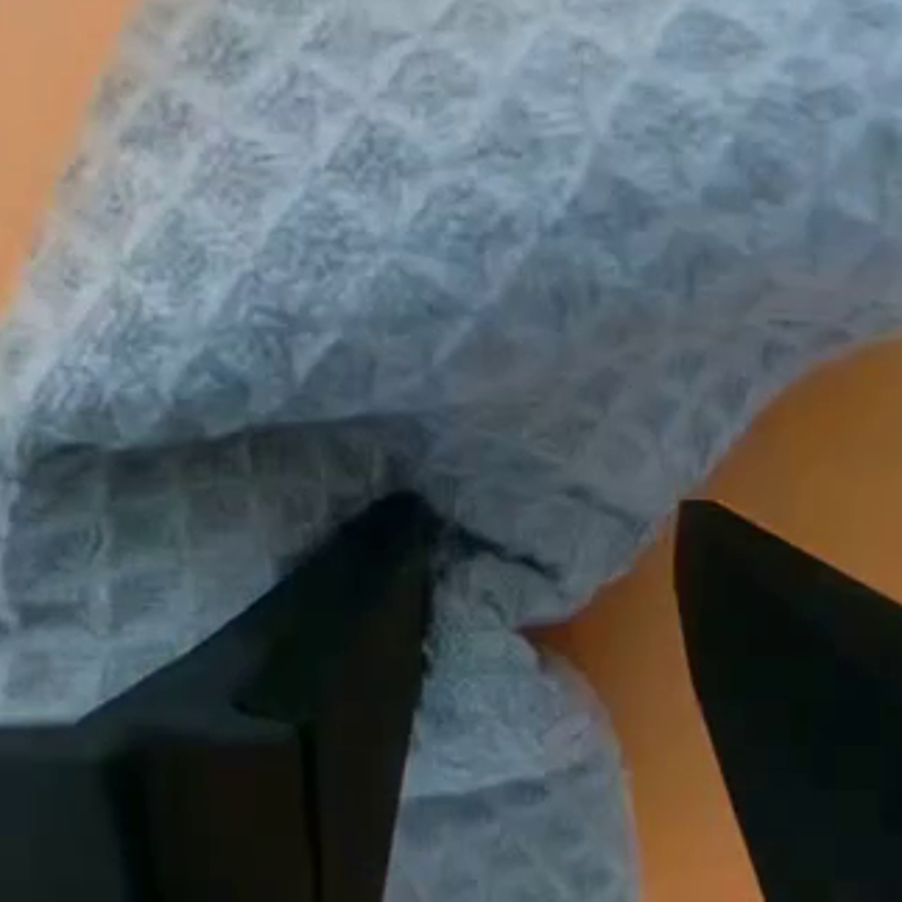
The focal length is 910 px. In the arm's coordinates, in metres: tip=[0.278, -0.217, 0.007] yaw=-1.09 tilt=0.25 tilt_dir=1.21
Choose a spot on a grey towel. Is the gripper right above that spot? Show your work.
Grey towel: at (506, 233)
Going straight down, the gripper lands at: (570, 556)
Gap right in the image ≈ -0.003 m
Gap up in the image ≈ 0.038 m
Image right, in the arm's axes = (cos(yaw), sin(yaw)) = (cos(-1.09), sin(-1.09)) = (0.462, -0.887)
Image up, in the arm's axes = (-sin(yaw), cos(yaw)) = (0.887, 0.462)
Move = gap right * image right + gap up * image up = -0.003 * (0.462, -0.887) + 0.038 * (0.887, 0.462) = (0.032, 0.020) m
Target = tip + move = (0.278, -0.217) + (0.032, 0.020) = (0.310, -0.197) m
Distance to move = sqrt(0.032^2 + 0.020^2) = 0.038 m
Lined up (within 0.02 m)? 0.038 >= 0.02, so no
